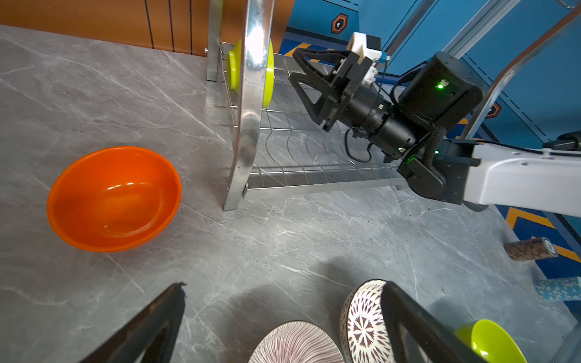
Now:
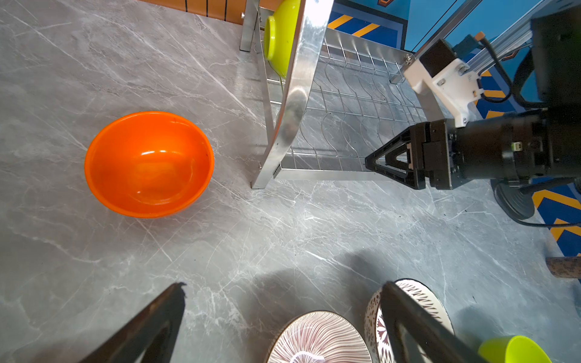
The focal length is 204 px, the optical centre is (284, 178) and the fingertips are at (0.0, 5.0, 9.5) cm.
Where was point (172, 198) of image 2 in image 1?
[142, 228]
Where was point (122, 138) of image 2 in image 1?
[87, 175]
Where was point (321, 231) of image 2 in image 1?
[295, 244]
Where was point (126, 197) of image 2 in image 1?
[92, 233]
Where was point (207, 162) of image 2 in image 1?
[175, 189]
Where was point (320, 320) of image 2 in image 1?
[295, 331]
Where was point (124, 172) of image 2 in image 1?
[89, 208]
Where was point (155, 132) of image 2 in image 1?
[121, 166]
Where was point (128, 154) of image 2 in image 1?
[94, 190]
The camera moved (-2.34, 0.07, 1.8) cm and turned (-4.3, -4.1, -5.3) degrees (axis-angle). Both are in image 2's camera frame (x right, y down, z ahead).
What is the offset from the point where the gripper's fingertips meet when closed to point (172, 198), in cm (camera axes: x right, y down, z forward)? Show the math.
Same point in image 1: (142, 228)
Lens distortion: small
Corrected for the turn = (142, 228) rotated by (4.3, 4.1, 5.3) degrees = (161, 198)
Shift in x = 161 - 172 = -11 px
Pixels from centre = 161 - 284 = -123 px
Depth = (focal length · move right - pixels from centre · move ahead) / shift = (204 · (-2.34) - (-123) · 1.8) / (-11) = (-477.36 - (-221.4)) / (-11) = -255.96 / (-11) = 23.3 cm
Right of the camera = (x - centre x) · depth / focal length = (172 - 284) · 23.3 / 204 = -12.8 cm
Down from the camera = (y - centre y) · depth / focal length = (198 - 178) · 23.3 / 204 = 2.3 cm
Offset = (right, down, depth) - fingertips = (-12.8, 2.3, 23.3) - (0.0, 5.0, 9.5) = (-12.8, -2.7, 13.8) cm
Would the fingertips close on that exact spot? no
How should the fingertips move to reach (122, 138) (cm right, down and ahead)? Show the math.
Same point in image 1: (87, 175)
Lens distortion: small
Corrected for the turn = (87, 175) rotated by (4.3, 4.1, 5.3) degrees = (114, 144)
Shift in x = 114 - 122 = -8 px, too small to triangulate
Depth by eye ≈ 21.0 cm
Right of the camera ≈ -16.7 cm
Down from the camera ≈ -3.8 cm
Offset = (right, down, depth) - fingertips = (-16.7, -3.8, 21.0) - (0.0, 5.0, 9.5) = (-16.7, -8.8, 11.5) cm
Would the fingertips close on that exact spot? no
